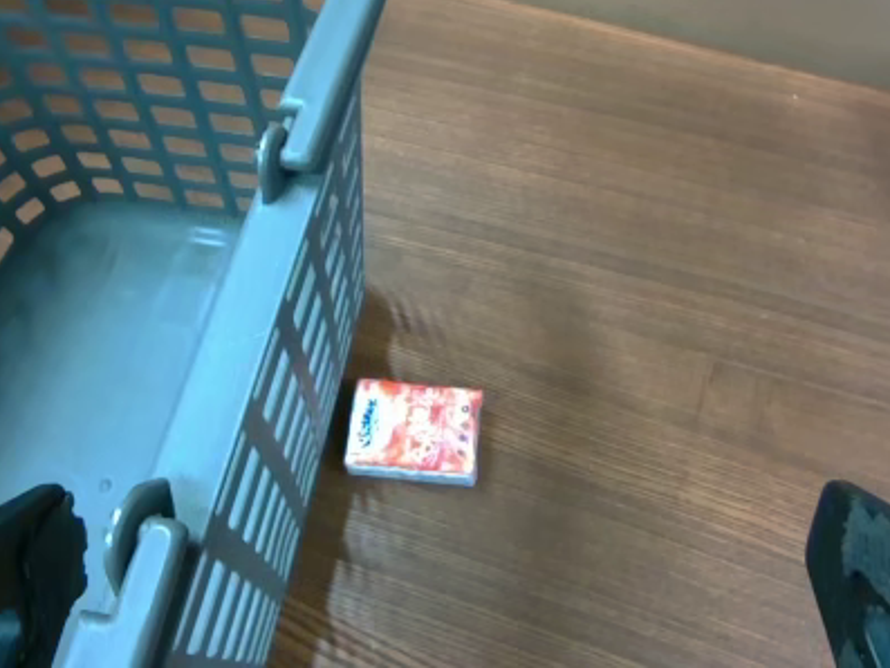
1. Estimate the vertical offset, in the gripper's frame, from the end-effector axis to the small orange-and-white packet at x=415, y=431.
down 7.5 inches
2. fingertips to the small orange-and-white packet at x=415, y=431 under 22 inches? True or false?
true
